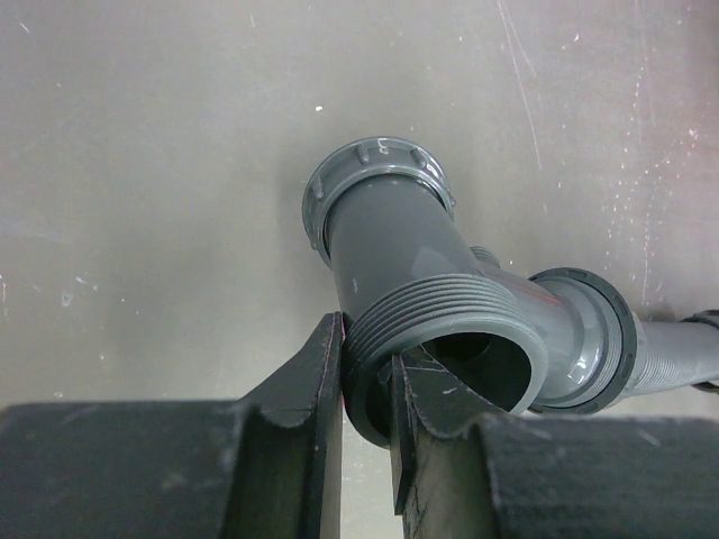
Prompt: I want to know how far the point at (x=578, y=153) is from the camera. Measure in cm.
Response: The depth is 34.8 centimeters.

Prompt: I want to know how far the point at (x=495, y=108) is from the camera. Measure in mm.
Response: I'd say 315 millimeters.

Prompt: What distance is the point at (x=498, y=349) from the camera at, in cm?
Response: Roughly 13.8 centimeters.

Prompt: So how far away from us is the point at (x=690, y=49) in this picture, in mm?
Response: 416 millimeters or so.

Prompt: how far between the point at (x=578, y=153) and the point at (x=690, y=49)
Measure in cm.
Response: Roughly 19.7 centimeters in a straight line.

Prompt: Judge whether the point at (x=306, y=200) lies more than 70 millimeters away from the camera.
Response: yes

